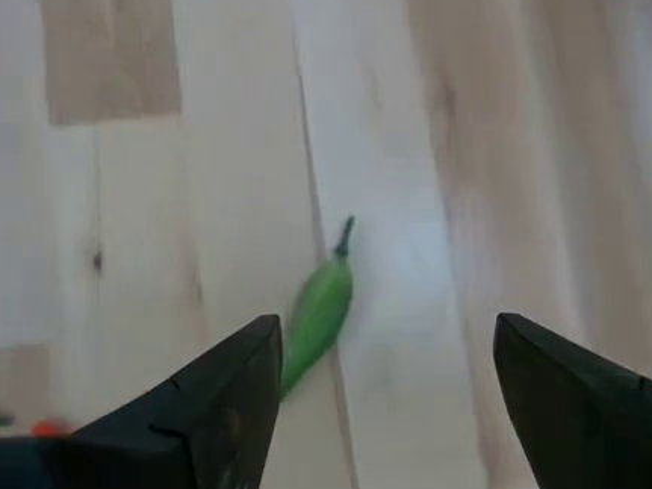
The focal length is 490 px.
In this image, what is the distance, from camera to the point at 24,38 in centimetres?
18.0

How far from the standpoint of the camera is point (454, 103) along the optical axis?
0.183 metres

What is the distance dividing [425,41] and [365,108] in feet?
0.117

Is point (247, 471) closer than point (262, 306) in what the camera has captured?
Yes

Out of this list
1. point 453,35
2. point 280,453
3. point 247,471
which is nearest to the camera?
point 247,471

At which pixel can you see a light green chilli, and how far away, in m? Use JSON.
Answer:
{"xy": [318, 308], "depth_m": 0.160}

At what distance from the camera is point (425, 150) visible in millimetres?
180

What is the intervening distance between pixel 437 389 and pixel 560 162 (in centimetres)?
9.5

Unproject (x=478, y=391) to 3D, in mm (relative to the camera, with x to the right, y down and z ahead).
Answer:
(53, 51, 168)

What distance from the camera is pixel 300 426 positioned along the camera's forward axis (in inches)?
6.47

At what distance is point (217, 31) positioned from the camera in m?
0.183

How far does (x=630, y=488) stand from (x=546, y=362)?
23 millimetres

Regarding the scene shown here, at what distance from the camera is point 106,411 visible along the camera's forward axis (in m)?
0.163

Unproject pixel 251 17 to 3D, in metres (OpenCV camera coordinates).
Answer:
(-0.027, -0.084, 0.185)

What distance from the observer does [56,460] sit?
1.41 inches

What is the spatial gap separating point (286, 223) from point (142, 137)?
5.9cm

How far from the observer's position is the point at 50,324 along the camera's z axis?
0.546 feet

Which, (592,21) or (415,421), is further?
(592,21)
